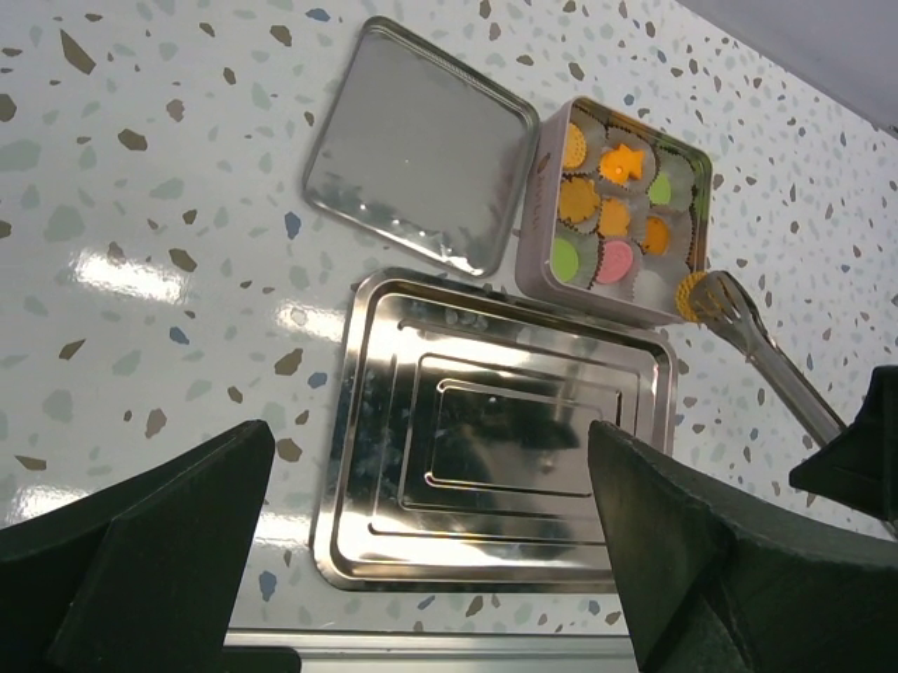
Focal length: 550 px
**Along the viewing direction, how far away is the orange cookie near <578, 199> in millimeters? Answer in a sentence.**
It's about 514 mm away.

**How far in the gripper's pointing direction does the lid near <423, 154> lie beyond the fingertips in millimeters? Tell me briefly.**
364 mm from the fingertips.

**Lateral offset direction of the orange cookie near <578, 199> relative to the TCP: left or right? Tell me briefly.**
Right.

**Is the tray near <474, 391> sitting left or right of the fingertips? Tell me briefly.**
Right!

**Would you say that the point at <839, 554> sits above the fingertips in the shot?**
No.

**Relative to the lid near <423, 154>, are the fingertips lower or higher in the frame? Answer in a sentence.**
The fingertips are lower in the frame.

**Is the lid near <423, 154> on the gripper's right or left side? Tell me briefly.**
Left, judging by the image.

